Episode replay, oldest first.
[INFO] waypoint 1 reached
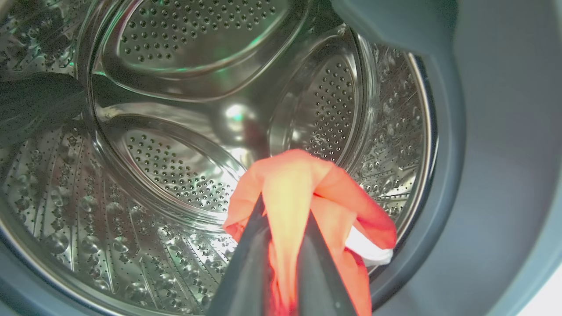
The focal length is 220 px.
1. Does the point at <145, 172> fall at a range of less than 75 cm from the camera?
Yes.
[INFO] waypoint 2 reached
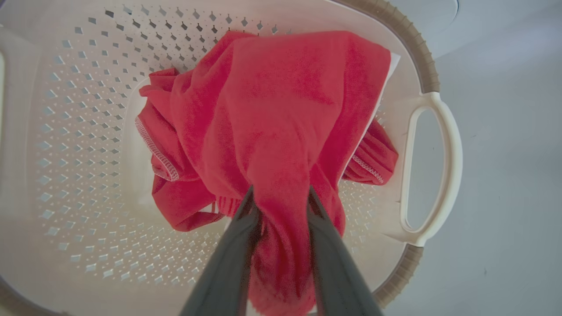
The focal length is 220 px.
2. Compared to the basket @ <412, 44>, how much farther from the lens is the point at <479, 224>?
That's about 23 cm.
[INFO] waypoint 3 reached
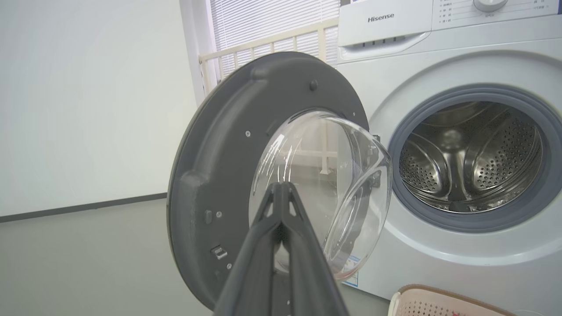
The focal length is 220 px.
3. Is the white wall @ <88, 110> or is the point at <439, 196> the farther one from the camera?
The white wall @ <88, 110> lies farther out.
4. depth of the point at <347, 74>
51 cm, roughly.
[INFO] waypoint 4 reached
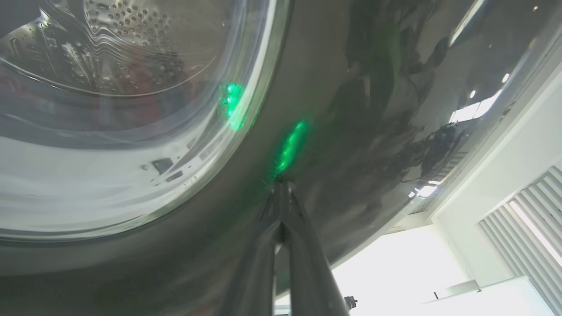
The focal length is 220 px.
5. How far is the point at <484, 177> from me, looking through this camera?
The depth is 180 cm.
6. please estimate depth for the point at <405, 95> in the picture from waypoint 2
Roughly 14 cm from the viewpoint.
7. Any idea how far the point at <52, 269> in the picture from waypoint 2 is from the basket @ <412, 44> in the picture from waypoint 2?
Straight line: 28 cm.
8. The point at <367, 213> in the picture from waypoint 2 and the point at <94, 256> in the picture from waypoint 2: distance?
Close to 23 cm.
